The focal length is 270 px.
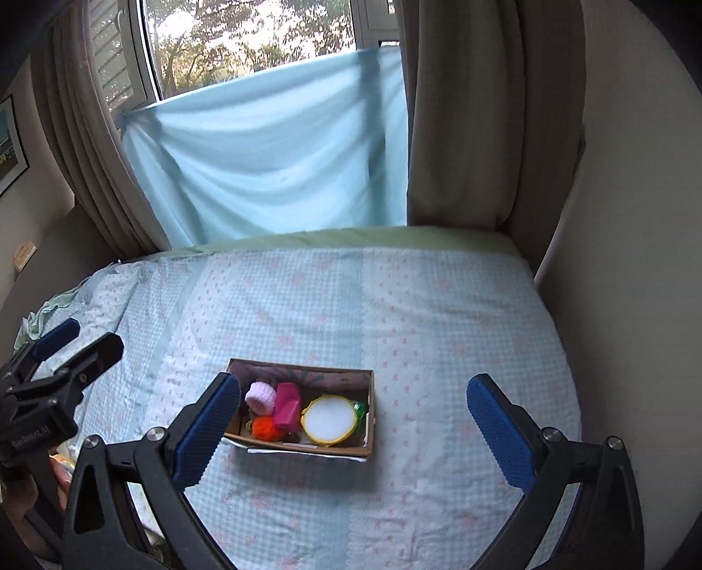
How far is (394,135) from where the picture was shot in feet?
2.801

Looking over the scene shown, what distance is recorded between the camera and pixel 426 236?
0.875 metres

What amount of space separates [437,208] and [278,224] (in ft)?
2.360

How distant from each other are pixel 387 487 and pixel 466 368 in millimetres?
321

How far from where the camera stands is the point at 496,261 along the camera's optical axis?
76.1cm

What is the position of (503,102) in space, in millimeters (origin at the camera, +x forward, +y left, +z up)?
(494, -414, 537)

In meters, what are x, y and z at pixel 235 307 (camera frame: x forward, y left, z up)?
(0.773, 0.354, -0.022)

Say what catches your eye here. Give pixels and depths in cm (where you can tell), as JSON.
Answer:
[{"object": "wall", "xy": [636, 197]}, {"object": "magenta pouch", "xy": [288, 406], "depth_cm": 51.1}, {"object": "orange pom-pom", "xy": [264, 428], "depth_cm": 48.6}, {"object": "cardboard box", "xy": [307, 446], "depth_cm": 45.9}, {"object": "pale pink knitted roll", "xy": [260, 397], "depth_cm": 50.4}]

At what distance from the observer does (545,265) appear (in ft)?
2.785

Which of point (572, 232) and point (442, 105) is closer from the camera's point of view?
point (442, 105)

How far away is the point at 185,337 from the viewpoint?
72.0 centimetres

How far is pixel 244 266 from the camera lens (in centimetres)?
87.9

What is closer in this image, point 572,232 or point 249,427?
point 249,427

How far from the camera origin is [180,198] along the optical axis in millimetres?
1074

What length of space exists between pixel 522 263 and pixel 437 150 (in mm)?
452

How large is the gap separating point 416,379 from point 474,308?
259 millimetres

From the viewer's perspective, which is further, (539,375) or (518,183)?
(518,183)

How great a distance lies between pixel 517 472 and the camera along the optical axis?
0.212 ft
